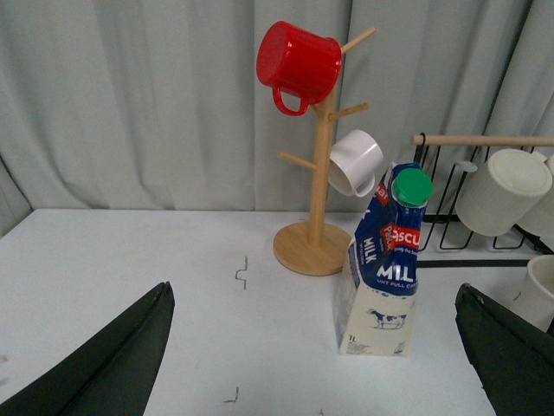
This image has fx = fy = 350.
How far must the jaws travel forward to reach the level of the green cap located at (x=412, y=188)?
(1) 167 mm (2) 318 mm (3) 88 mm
(1)
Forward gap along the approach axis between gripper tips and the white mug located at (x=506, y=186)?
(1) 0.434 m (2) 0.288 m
(2)
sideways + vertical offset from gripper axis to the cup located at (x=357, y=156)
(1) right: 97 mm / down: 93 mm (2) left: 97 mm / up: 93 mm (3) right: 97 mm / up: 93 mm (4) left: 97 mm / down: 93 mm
(1)
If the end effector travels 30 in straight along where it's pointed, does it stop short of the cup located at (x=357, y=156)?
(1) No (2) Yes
(1)
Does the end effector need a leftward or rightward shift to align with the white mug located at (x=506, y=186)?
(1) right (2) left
(1)
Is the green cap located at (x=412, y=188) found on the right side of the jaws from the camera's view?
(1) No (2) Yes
(2)
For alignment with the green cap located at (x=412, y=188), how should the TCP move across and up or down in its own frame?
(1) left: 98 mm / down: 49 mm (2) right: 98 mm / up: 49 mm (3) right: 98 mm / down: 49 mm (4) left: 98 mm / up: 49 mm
(3)
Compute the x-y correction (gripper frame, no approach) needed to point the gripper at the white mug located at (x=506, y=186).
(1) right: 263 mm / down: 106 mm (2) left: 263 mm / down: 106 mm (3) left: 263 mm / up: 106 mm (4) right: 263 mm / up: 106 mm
(1)
